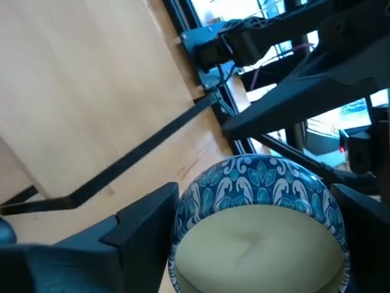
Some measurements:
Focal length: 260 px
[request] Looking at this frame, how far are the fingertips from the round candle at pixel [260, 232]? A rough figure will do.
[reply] 1 inch
